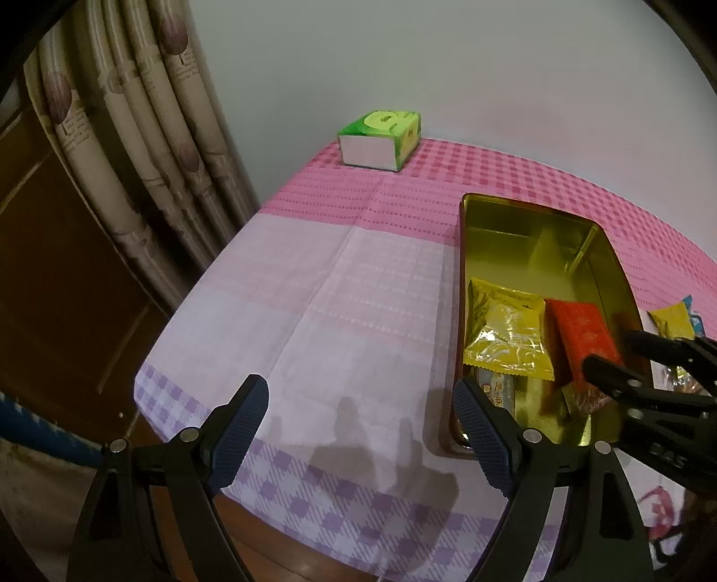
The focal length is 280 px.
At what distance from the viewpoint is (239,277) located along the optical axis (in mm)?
282

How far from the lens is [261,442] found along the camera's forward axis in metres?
0.18

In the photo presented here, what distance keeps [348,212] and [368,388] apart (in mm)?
216

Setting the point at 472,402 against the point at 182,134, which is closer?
the point at 472,402

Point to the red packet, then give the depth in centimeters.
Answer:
[578, 331], 17.3 centimeters

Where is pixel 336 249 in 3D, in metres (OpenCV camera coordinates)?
(-0.024, -0.056, 0.289)

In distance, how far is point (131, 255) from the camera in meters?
0.49

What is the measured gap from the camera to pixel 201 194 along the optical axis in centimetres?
62.2

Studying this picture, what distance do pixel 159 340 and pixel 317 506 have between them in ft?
0.78

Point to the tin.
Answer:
[466, 269]

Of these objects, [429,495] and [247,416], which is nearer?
[247,416]

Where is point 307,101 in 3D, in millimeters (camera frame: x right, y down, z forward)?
(-112, -433, 470)

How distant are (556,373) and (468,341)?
3.49 inches

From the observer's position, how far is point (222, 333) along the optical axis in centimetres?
24.2

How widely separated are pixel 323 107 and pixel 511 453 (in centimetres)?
62.6

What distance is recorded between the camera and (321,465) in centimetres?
16.7

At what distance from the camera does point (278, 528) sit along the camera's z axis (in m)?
0.14

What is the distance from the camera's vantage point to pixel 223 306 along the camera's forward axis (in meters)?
0.26

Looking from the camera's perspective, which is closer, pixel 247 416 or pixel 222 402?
pixel 247 416
